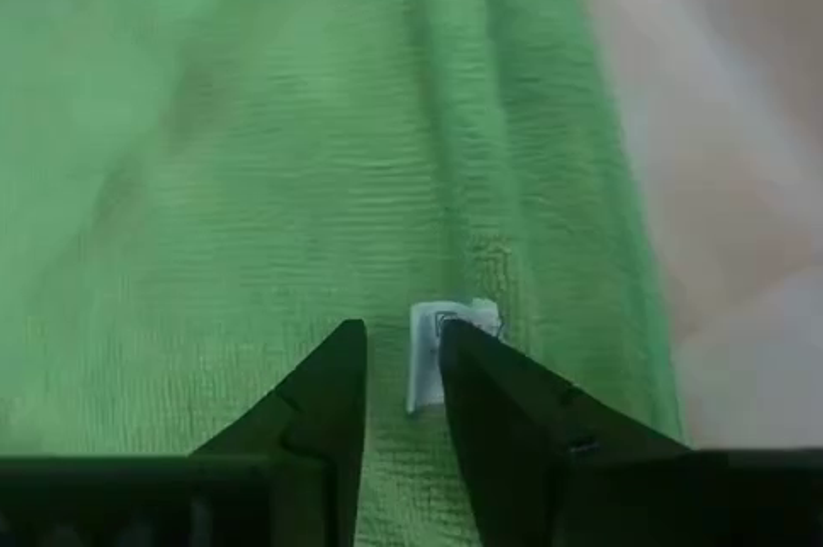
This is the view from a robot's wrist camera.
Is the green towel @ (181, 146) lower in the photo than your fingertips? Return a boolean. False
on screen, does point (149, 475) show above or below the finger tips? Below
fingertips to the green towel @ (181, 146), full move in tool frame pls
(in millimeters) left by 51, up by 31, forward by 35
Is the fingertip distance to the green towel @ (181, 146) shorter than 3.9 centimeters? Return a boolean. False
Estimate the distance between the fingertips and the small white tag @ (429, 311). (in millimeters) 10
